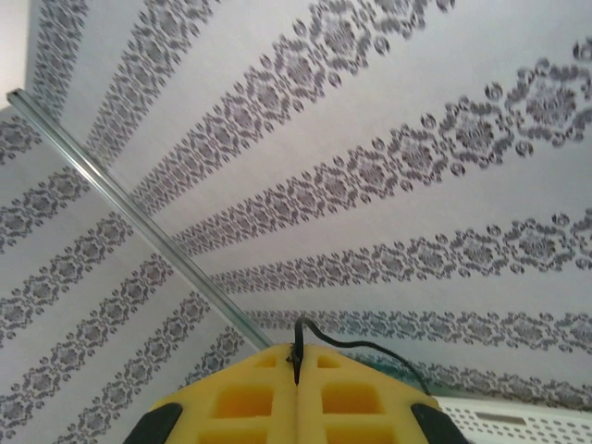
Which has more distance from the camera: the spot at (244, 228) or the spot at (339, 199)?
the spot at (244, 228)
Which has more distance from the camera: the spot at (363, 302) or the spot at (104, 199)?
the spot at (104, 199)
Which has more distance from the camera: the spot at (514, 48) or the spot at (487, 349)?
the spot at (487, 349)
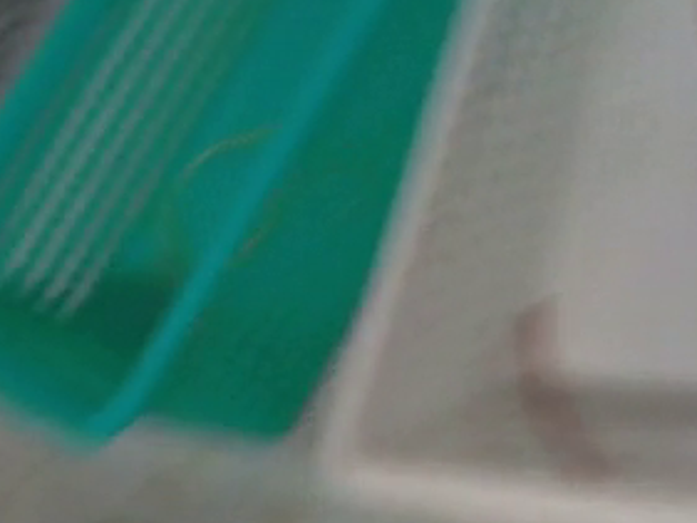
Which has more distance from the camera: the spot at (204, 105) or the spot at (665, 216)?
the spot at (204, 105)
Which has more distance from the camera: the spot at (616, 338) or the spot at (90, 516)?
the spot at (90, 516)
Which has more distance from the camera: the spot at (224, 447) or the spot at (566, 385)?
the spot at (224, 447)
